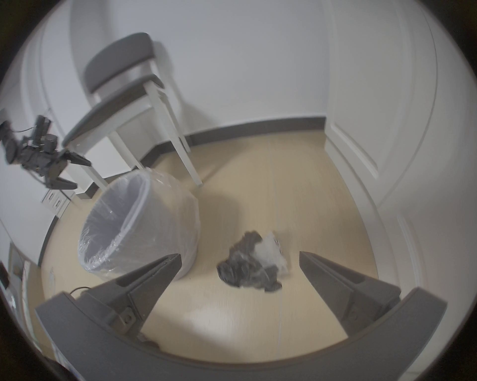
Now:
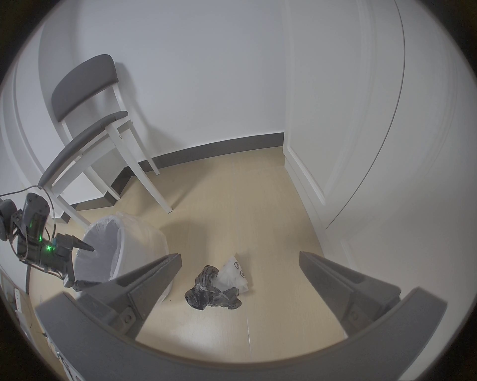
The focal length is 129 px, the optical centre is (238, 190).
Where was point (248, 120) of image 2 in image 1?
[287, 100]
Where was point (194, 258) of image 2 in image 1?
[224, 233]
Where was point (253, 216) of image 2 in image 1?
[293, 194]
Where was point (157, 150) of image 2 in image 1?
[190, 127]
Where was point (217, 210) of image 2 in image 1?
[252, 185]
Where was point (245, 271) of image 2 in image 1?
[284, 250]
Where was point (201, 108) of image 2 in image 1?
[238, 85]
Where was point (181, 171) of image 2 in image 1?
[214, 149]
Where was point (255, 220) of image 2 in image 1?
[295, 198]
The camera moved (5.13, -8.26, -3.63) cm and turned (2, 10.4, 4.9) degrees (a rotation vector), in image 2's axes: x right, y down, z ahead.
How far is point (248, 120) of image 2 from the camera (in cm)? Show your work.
Match in image 1: (287, 100)
Lens distortion: too large to triangulate
Estimated depth ≈ 65.4 cm
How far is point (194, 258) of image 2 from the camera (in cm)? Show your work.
Match in image 1: (224, 233)
Lens distortion: too large to triangulate
Estimated depth ≈ 39.0 cm
